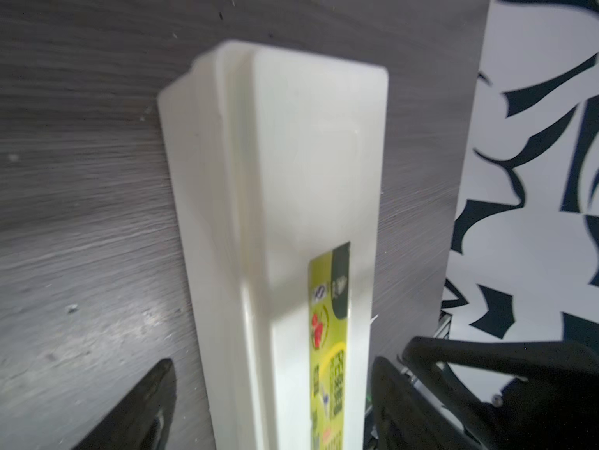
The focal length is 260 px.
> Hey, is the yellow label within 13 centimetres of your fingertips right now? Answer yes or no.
yes
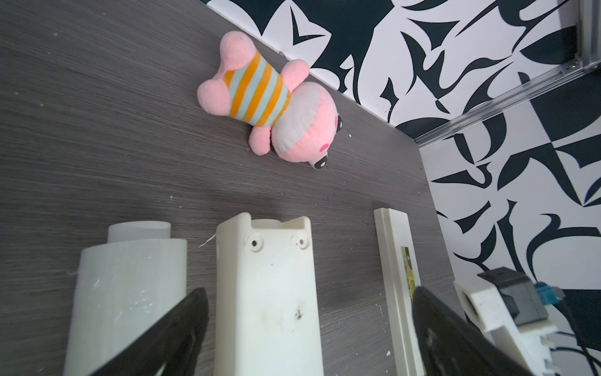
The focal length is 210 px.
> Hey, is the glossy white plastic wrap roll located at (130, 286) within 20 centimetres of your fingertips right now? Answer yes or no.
yes
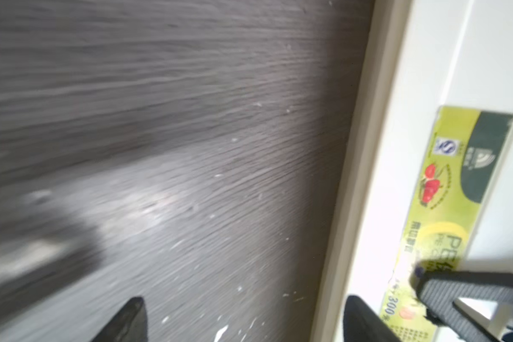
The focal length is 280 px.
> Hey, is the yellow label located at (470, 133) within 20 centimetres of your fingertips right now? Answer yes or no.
yes
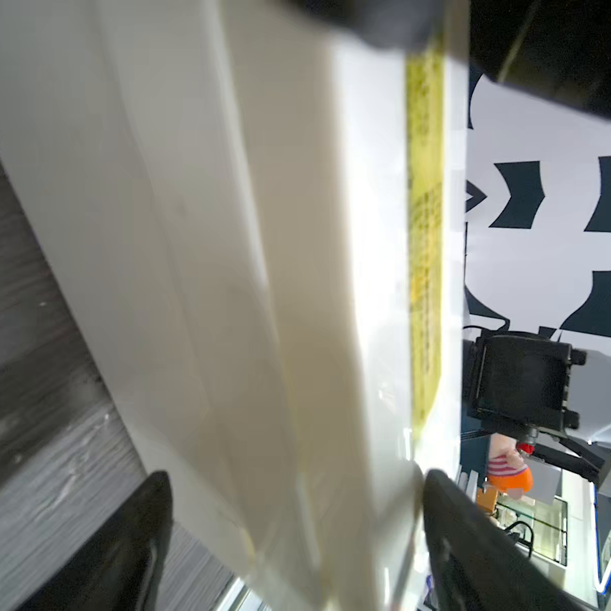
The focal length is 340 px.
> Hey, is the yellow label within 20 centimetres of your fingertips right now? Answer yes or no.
yes
